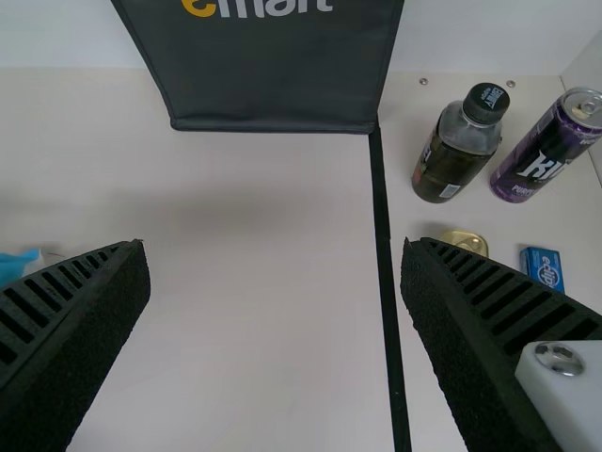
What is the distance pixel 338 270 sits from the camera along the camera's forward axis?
18.01 inches

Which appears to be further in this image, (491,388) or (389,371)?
(389,371)

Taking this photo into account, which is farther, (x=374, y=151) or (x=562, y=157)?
(x=374, y=151)

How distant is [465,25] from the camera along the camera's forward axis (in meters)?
0.525

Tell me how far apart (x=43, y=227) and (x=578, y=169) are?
29.11 inches

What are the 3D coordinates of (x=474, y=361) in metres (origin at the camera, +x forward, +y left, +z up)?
(0.070, -0.033, -0.026)

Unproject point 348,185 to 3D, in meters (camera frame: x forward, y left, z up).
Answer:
(0.509, -0.064, 0.054)

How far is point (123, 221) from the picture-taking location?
0.481m

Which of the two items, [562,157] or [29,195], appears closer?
[562,157]

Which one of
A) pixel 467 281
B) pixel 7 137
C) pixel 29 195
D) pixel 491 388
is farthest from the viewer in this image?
pixel 7 137

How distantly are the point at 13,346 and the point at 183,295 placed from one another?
388mm

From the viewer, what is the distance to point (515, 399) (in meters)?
0.060

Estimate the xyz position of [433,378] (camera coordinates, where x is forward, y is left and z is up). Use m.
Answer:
(0.407, -0.146, -0.169)

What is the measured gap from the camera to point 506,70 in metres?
0.594

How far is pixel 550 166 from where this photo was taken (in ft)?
1.351

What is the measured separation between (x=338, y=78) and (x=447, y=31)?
0.207 meters

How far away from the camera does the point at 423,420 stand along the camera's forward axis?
0.389 m

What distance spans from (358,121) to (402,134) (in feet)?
0.229

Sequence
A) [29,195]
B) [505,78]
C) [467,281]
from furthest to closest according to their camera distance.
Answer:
[505,78]
[29,195]
[467,281]

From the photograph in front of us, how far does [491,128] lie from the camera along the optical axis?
1.232 feet

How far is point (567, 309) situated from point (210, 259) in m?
0.422

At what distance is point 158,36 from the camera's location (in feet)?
1.347

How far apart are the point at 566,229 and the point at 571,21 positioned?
0.974ft
